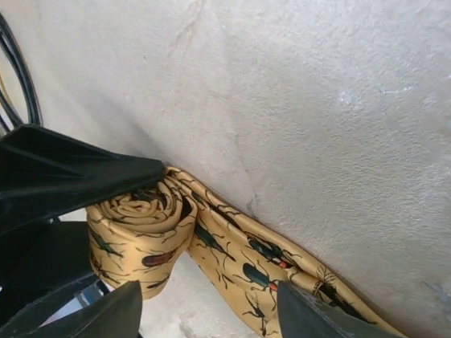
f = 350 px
left or right of the gripper, the tight roll seen at x=138, y=229? Answer: left
